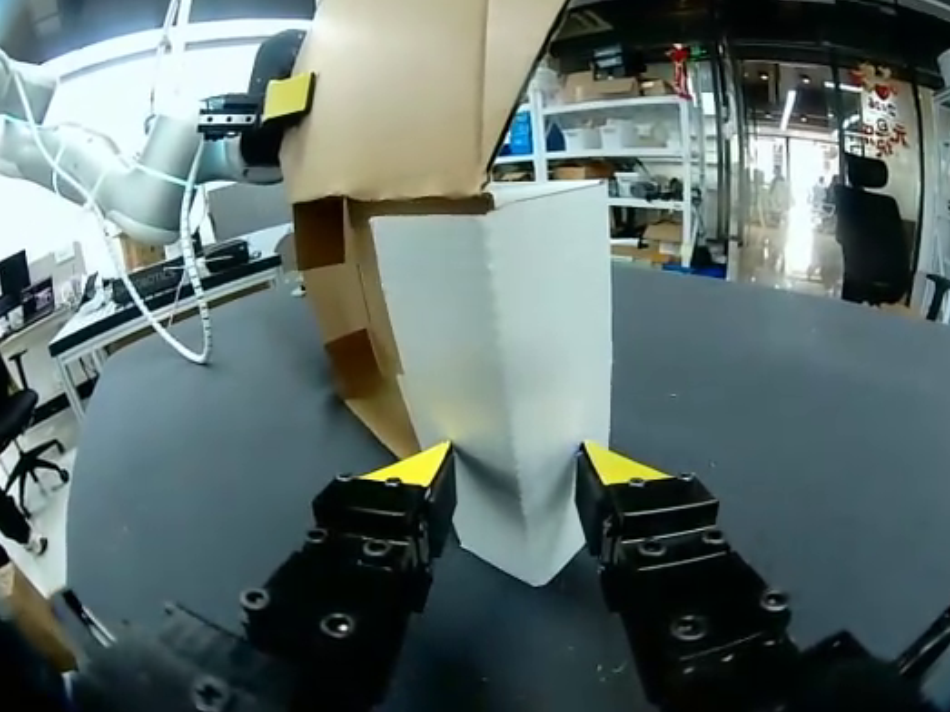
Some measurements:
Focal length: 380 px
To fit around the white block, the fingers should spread 61 mm.
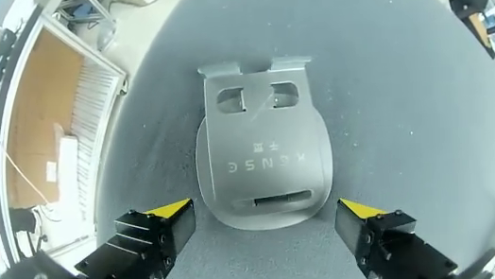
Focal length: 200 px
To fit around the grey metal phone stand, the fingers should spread 86 mm.
